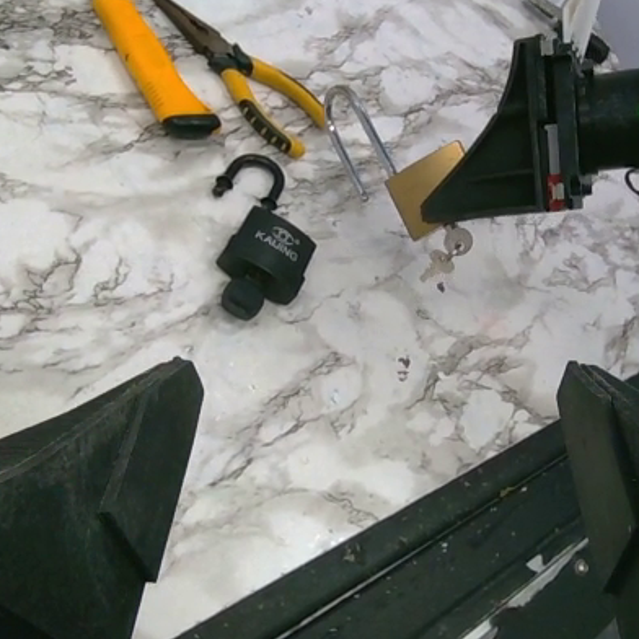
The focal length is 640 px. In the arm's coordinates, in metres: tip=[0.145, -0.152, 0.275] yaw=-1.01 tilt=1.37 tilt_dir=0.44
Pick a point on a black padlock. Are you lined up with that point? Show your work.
Black padlock: pixel (266, 256)
Where the gripper would land if lowered straight down: (153, 517)
Error right in the image ≈ 0.038 m
Error up in the image ≈ 0.163 m
Image right, in the arm's axes = (cos(yaw), sin(yaw)) = (cos(-1.01), sin(-1.01)) = (0.532, -0.847)
Image up, in the arm's axes = (-sin(yaw), cos(yaw)) = (0.847, 0.532)
Move = error right × image right + error up × image up = 0.038 × (0.532, -0.847) + 0.163 × (0.847, 0.532) = (0.158, 0.055) m
Target = tip + move = (0.145, -0.152) + (0.158, 0.055) = (0.303, -0.097) m
Distance to move = √(0.158² + 0.055²) = 0.167 m
Lined up (within 0.02 m)? 0.167 ≥ 0.02, so no
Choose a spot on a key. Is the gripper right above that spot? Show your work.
Key: pixel (440, 266)
Where the gripper would land if lowered straight down: (153, 517)
Error right in the image ≈ 0.196 m
Error up in the image ≈ 0.214 m
Image right, in the arm's axes = (cos(yaw), sin(yaw)) = (cos(-1.01), sin(-1.01)) = (0.532, -0.847)
Image up, in the arm's axes = (-sin(yaw), cos(yaw)) = (0.847, 0.532)
Move = error right × image right + error up × image up = 0.196 × (0.532, -0.847) + 0.214 × (0.847, 0.532) = (0.286, -0.052) m
Target = tip + move = (0.145, -0.152) + (0.286, -0.052) = (0.431, -0.204) m
Distance to move = √(0.286² + (-0.052)²) = 0.291 m
Lined up (within 0.02 m)? 0.291 ≥ 0.02, so no
